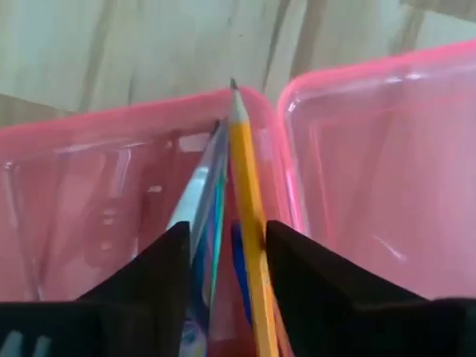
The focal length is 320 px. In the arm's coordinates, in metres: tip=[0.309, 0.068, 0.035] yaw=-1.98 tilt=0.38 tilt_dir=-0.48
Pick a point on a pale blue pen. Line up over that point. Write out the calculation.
Pale blue pen: pixel (203, 203)
Going straight down, the gripper lands at: (232, 233)
Gap right in the picture: about -0.008 m
Gap up in the picture: about 0.009 m
Picture right, in the arm's axes = (cos(yaw), sin(yaw)) = (cos(-1.98), sin(-1.98)) = (-0.398, -0.917)
Picture up, in the arm's axes = (-sin(yaw), cos(yaw)) = (0.917, -0.398)
Move = gap right * picture right + gap up * picture up = -0.008 * (-0.398, -0.917) + 0.009 * (0.917, -0.398) = (0.011, 0.004) m
New position = tip + move = (0.309, 0.068) + (0.011, 0.004) = (0.320, 0.072) m
Length of the move = sqrt(0.011^2 + 0.004^2) = 0.012 m
Lined up already (within 0.02 m)? 0.012 < 0.02, so yes
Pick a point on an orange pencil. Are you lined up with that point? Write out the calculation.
Orange pencil: pixel (247, 208)
Going straight down, the gripper lands at: (232, 233)
Gap right in the picture: about 0.005 m
Gap up in the picture: about 0.009 m
Picture right, in the arm's axes = (cos(yaw), sin(yaw)) = (cos(-1.98), sin(-1.98)) = (-0.398, -0.917)
Picture up, in the arm's axes = (-sin(yaw), cos(yaw)) = (0.917, -0.398)
Move = gap right * picture right + gap up * picture up = 0.005 * (-0.398, -0.917) + 0.009 * (0.917, -0.398) = (0.006, -0.008) m
New position = tip + move = (0.309, 0.068) + (0.006, -0.008) = (0.315, 0.060) m
Length of the move = sqrt(0.006^2 + (-0.008)^2) = 0.010 m
Lined up (within 0.02 m)? 0.010 < 0.02, so yes
